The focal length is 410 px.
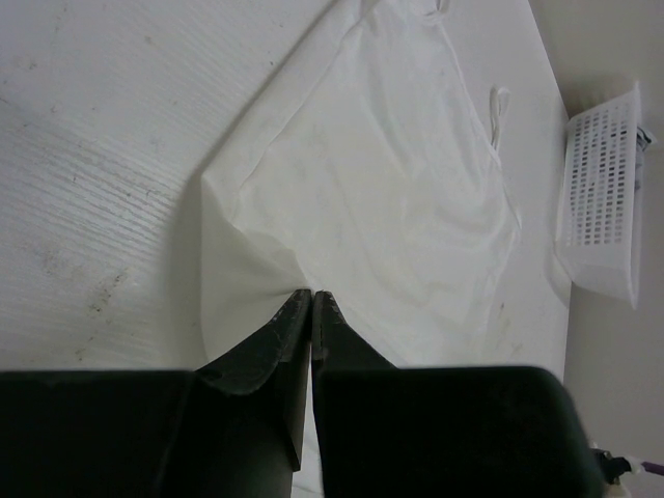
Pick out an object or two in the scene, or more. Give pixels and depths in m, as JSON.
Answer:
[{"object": "basket", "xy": [603, 196], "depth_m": 0.639}, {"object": "camisole", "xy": [385, 187], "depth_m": 0.294}]

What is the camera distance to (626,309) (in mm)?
765

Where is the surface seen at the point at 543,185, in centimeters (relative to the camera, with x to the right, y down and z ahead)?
(33.8, -10.7, 62.0)

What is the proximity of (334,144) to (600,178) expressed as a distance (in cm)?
60.1

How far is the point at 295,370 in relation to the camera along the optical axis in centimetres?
9.3

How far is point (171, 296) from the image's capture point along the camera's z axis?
175 millimetres

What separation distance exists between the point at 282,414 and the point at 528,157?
1.953 ft

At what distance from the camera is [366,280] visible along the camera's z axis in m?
0.279

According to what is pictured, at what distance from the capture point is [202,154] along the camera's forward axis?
7.27 inches

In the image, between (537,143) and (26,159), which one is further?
(537,143)

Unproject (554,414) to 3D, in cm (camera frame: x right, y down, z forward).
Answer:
(1.8, 1.3, 3.2)

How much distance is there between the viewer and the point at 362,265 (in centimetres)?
27.5

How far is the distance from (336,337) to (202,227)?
11.0cm

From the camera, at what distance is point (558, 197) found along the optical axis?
2.269ft

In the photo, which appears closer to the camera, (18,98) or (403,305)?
(18,98)

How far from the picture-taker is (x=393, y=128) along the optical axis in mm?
302

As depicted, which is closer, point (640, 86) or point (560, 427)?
point (560, 427)

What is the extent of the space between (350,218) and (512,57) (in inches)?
15.49
